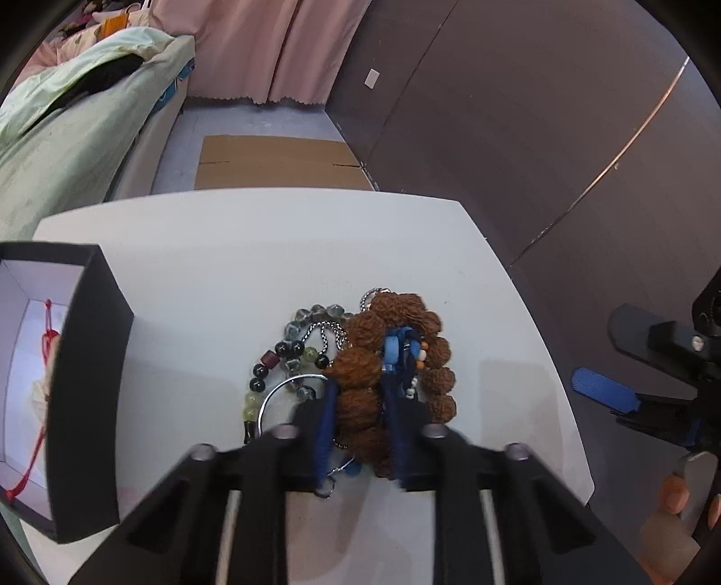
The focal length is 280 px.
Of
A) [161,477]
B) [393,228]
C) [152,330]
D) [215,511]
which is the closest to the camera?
[215,511]

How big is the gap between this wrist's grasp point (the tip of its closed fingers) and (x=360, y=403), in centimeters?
2.0

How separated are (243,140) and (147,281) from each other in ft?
3.817

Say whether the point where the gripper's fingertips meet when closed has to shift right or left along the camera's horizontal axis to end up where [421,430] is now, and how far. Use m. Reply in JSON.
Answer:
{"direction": "right", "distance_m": 0.020}

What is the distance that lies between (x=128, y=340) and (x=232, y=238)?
0.096m

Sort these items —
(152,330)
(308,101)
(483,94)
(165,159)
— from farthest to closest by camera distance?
(308,101), (165,159), (483,94), (152,330)

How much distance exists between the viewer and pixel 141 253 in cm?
13.6

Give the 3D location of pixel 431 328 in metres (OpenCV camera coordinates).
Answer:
(0.038, 0.011, 0.146)

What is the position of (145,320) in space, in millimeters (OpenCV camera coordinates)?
(-120, 7, 121)

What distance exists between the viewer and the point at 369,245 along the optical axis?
0.210 meters

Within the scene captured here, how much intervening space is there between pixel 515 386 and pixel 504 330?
5.1cm

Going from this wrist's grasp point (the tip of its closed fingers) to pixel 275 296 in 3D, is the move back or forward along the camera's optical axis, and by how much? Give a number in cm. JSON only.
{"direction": "forward", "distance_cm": 3.0}

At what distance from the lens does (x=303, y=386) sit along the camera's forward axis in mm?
135

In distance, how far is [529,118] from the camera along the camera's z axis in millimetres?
452

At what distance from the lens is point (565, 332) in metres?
0.490

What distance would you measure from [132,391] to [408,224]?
24.4 cm

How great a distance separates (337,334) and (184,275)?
10.2 cm

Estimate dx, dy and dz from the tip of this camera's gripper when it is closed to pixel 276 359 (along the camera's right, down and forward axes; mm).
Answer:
(-42, -9, 4)

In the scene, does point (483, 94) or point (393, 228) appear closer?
point (393, 228)

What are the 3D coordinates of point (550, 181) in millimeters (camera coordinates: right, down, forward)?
(422, -282, 461)

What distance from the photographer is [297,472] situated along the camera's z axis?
0.215ft

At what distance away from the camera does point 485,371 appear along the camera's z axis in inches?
7.44

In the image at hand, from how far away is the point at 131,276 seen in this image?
0.127 m

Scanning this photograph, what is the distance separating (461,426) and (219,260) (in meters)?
0.187

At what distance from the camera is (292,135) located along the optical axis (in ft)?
3.623

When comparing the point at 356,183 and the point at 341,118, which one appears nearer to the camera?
the point at 356,183

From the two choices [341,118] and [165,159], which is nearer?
[165,159]
